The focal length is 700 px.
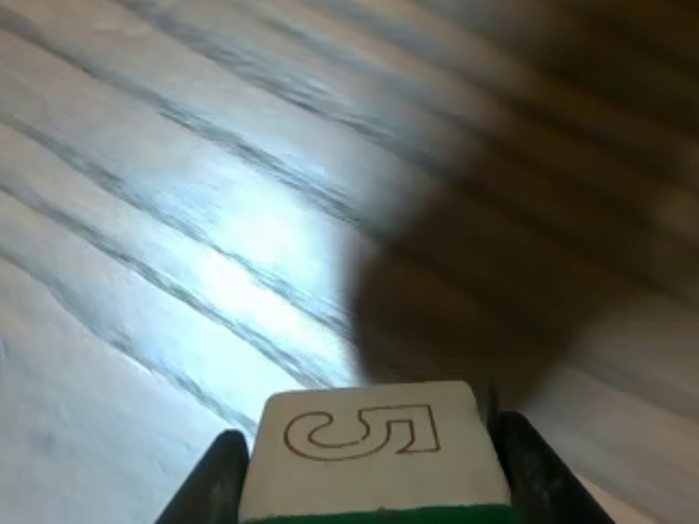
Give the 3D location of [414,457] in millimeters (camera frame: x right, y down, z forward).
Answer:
(7, 22, 82)

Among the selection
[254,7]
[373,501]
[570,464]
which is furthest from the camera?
[570,464]

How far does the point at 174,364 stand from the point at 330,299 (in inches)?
1.34

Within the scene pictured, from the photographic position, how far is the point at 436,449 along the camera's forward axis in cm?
8.3

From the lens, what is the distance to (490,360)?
113mm

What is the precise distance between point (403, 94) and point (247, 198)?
0.030m

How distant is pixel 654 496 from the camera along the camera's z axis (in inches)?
4.60

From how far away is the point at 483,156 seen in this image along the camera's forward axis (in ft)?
0.323

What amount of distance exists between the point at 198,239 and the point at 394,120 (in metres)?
0.039

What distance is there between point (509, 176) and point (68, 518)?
4.74 inches

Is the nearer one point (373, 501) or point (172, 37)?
point (373, 501)

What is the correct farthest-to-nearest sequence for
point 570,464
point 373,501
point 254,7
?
point 570,464 → point 254,7 → point 373,501

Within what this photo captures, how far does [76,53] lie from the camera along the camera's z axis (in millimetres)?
106

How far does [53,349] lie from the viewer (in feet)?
0.438

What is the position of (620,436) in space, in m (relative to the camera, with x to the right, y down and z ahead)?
(0.043, 0.028, 0.113)

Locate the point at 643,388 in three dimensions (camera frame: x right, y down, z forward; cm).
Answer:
(4.5, 1.9, 10.8)

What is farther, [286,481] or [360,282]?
[360,282]

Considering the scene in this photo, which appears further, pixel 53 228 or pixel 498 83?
pixel 53 228

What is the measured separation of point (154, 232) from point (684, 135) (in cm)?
8.2

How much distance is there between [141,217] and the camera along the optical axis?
4.57 inches

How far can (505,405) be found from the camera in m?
0.116

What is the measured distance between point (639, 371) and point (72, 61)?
3.89 inches

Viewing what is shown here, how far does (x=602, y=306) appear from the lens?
0.104 m
